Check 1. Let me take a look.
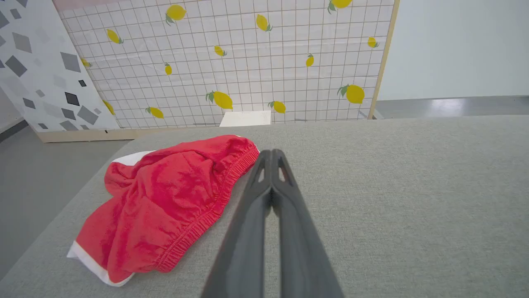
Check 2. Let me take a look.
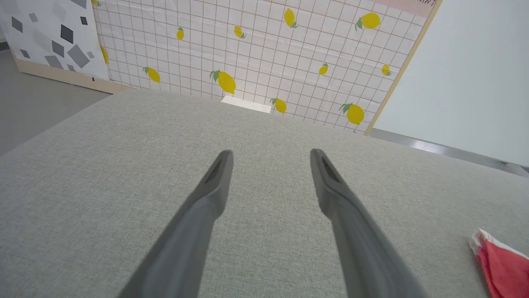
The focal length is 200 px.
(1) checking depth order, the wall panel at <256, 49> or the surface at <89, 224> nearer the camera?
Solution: The surface at <89, 224> sits closer.
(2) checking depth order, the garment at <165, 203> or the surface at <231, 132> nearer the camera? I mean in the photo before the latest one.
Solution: The garment at <165, 203> is closer to the camera.
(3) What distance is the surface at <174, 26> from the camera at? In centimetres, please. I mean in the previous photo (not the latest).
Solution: That's 75.1 cm.
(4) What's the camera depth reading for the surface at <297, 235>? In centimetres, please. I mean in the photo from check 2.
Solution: The camera is 19.8 cm from the surface at <297, 235>.
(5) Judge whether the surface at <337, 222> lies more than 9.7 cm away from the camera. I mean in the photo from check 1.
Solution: Yes.
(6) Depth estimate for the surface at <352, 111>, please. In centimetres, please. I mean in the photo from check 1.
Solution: Approximately 92.7 cm.
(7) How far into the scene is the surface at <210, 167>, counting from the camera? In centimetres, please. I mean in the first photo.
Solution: Maybe 25.4 cm.
